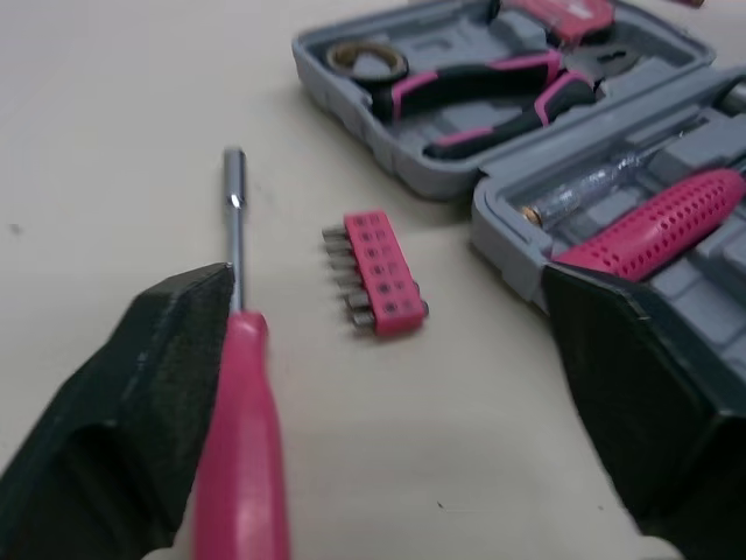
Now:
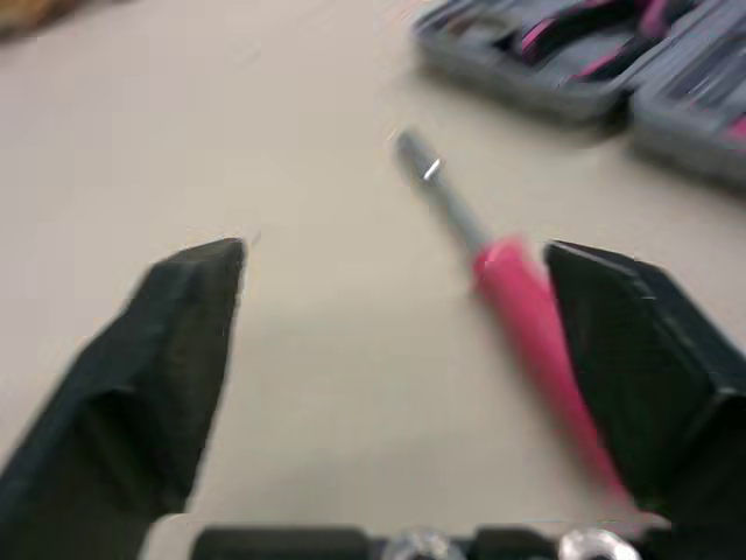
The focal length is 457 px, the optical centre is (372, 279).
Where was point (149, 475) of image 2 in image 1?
on the gripper
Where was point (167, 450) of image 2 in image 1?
on the gripper
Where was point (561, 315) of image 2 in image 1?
on the gripper
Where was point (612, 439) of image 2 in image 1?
on the gripper
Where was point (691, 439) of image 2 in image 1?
on the gripper
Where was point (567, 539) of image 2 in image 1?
out of view
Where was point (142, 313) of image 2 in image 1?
on the gripper
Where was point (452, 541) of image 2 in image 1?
out of view
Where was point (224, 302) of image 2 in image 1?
on the gripper
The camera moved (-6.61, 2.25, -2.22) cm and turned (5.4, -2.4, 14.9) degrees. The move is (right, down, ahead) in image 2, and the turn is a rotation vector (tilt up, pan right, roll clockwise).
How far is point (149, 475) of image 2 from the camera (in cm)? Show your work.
Match in image 1: it moves with the camera, so can't triangulate
Depth ≈ 6.4 cm
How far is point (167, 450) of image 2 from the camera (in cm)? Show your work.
Match in image 1: it moves with the camera, so can't triangulate
Depth ≈ 6.3 cm
